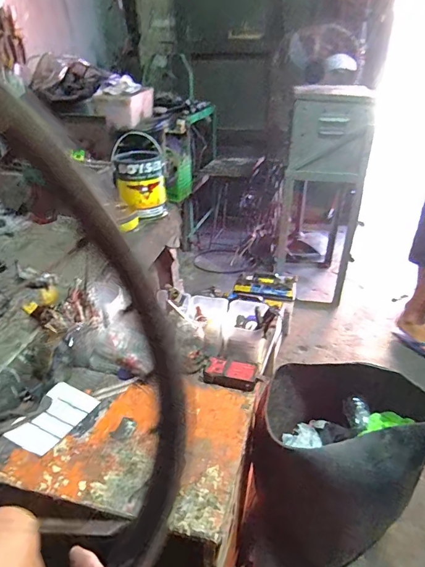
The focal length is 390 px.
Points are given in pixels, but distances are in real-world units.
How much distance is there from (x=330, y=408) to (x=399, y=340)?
2.604 ft

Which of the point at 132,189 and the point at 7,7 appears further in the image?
the point at 7,7

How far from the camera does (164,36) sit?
7.857ft

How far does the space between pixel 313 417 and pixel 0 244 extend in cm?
108.2

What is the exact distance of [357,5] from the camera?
80.02 inches

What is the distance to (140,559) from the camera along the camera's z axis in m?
0.279

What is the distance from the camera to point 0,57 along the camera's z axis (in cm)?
142.5

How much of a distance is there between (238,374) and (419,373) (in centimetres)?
105.3

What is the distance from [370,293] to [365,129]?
2.826 ft

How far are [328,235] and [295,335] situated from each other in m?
0.782

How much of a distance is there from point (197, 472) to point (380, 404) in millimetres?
557

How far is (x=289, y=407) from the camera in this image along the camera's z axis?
1036 millimetres

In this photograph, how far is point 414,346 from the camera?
160.7 cm

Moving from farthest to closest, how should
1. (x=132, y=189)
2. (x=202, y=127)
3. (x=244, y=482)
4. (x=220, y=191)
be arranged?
(x=220, y=191) → (x=202, y=127) → (x=132, y=189) → (x=244, y=482)

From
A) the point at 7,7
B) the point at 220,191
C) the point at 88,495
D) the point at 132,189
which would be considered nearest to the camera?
the point at 88,495

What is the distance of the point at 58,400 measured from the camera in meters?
0.769

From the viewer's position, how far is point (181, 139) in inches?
79.95

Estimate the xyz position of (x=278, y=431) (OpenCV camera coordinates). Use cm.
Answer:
(17.7, 39.4, 103.5)

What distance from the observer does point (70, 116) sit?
140.4 centimetres

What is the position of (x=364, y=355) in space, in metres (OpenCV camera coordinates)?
(0.621, 0.293, 1.585)

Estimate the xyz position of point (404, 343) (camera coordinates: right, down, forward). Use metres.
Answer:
(0.811, 0.252, 1.643)

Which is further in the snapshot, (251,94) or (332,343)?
(251,94)

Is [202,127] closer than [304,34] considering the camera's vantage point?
No
